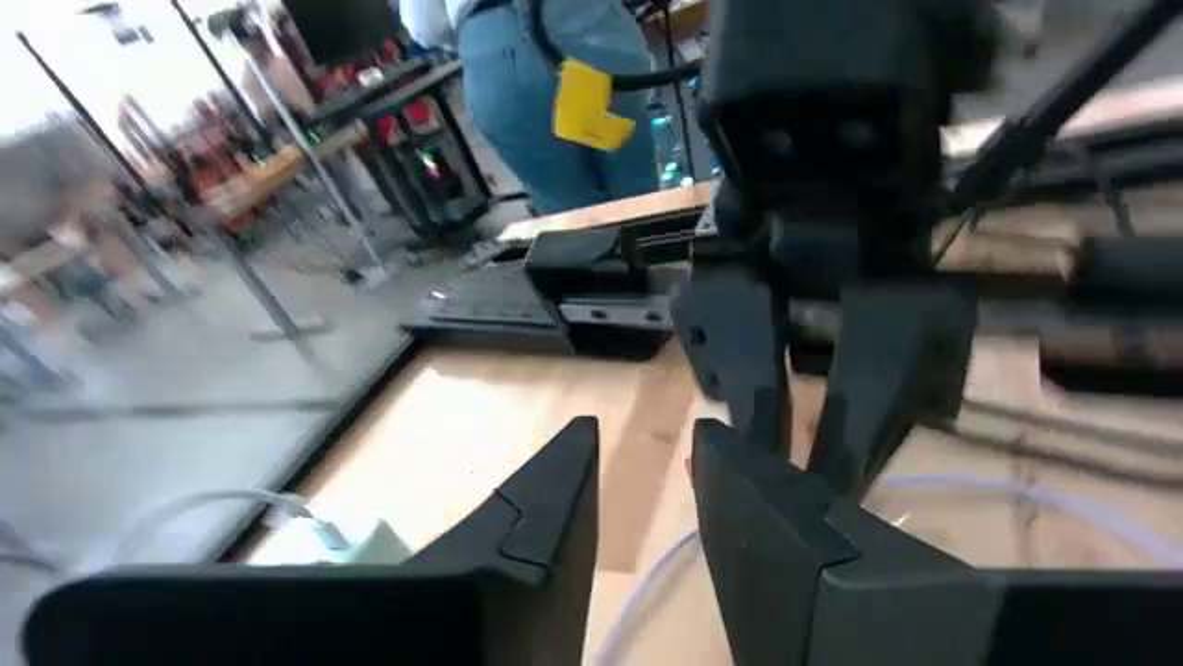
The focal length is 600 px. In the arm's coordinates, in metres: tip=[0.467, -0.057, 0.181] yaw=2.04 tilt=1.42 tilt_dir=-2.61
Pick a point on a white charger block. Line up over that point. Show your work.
White charger block: pixel (292, 546)
Where the gripper would land: below the image
Error right in the image ≈ -0.210 m
Error up in the image ≈ 0.119 m
Image right, in the arm's axes = (cos(yaw), sin(yaw)) = (cos(2.04), sin(2.04)) = (-0.452, 0.892)
Image up, in the arm's axes = (-sin(yaw), cos(yaw)) = (-0.892, -0.452)
Move = error right · image right + error up · image up = -0.210 · (-0.452, 0.892) + 0.119 · (-0.892, -0.452) = (-0.011, -0.241) m
New position = tip + move = (0.467, -0.057) + (-0.011, -0.241) = (0.456, -0.298) m
Length of the move = √((-0.011)² + (-0.241)²) = 0.241 m
Already lined up (within 0.02 m)? 0.241 ≥ 0.02, so no
